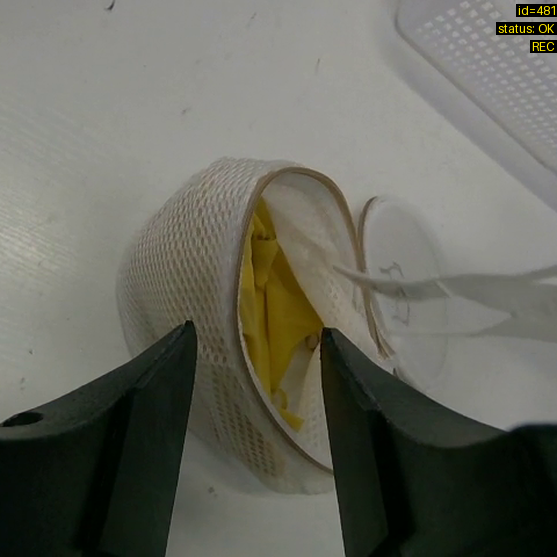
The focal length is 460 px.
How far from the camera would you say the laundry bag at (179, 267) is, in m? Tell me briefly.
Approximately 0.19m.
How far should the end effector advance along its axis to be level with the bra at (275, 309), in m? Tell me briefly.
Still 0.08m.
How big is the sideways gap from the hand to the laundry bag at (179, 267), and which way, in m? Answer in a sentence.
That's 0.04m to the left.
